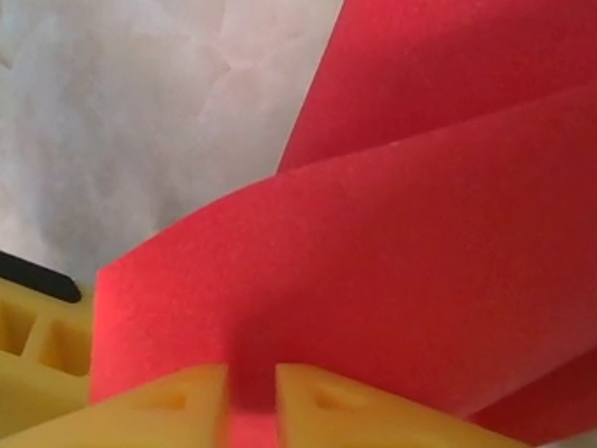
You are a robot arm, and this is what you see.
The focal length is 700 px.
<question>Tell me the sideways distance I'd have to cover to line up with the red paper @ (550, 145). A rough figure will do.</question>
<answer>Right: 3 centimetres.</answer>
